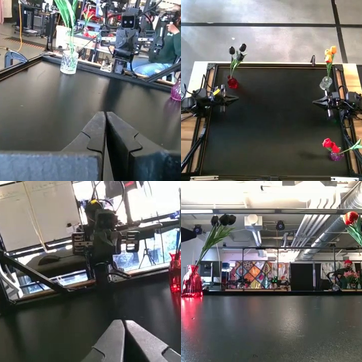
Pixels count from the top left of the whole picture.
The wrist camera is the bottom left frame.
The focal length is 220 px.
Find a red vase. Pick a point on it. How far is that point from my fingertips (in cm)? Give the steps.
Where the fingertips would meet: at (127, 329), depth ≈ 10.9 cm
Red vase: at (178, 277), depth ≈ 61.4 cm
Ahead = object depth - fingertip depth = 61.4 - 10.9 = 50.5 cm
Right of the fingertips ≈ 19.2 cm
Down from the fingertips ≈ -5.8 cm
Total distance = sqrt(ahead^2 + right^2 + down^2) = sqrt(50.5^2 + 19.2^2 + (-5.8)^2) = 54.3 cm
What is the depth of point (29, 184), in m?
3.00
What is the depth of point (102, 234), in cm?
58.5
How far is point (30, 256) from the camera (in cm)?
331.1
